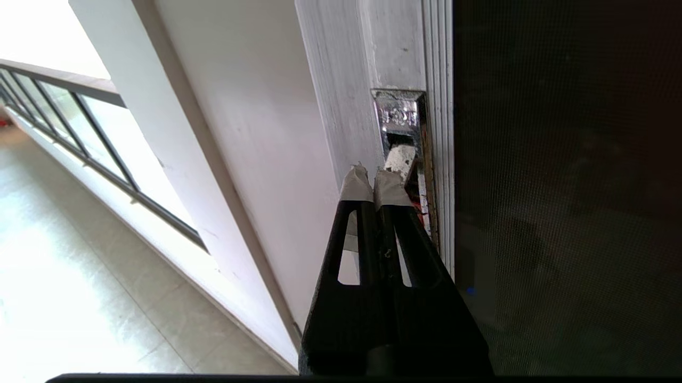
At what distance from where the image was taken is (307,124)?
1.694 ft

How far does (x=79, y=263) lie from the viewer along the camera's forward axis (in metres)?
2.362

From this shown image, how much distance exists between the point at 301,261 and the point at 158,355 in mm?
1450

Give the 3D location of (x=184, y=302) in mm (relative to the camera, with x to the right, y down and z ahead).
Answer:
(-926, 647, 2000)

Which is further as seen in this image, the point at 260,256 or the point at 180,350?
the point at 180,350

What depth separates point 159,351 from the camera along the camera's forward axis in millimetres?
1787

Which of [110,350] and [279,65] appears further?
[110,350]

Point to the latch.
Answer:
(402, 138)

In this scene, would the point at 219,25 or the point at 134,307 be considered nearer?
the point at 219,25

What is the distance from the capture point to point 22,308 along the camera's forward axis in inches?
83.82

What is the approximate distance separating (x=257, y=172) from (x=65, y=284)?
2.334 meters

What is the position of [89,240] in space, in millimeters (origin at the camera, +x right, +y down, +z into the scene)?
(-1867, 355, 2512)

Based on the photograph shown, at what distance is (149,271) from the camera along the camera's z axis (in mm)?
2212

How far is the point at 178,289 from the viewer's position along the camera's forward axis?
2.076 meters

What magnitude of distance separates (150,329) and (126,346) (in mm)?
134

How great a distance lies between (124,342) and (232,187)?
63.77 inches

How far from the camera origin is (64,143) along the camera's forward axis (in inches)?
108.08

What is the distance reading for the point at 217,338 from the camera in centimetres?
178.5
